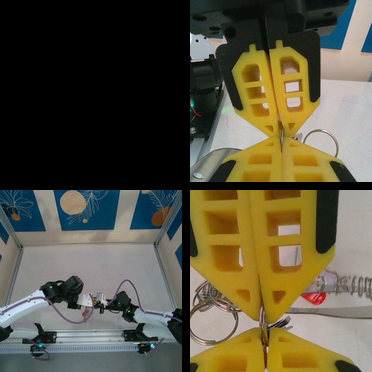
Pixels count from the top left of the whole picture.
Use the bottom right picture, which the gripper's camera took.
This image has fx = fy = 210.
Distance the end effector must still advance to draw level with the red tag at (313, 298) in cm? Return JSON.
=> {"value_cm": 15}
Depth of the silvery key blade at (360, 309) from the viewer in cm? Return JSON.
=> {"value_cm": 25}
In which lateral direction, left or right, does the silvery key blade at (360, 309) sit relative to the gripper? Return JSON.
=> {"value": "right"}
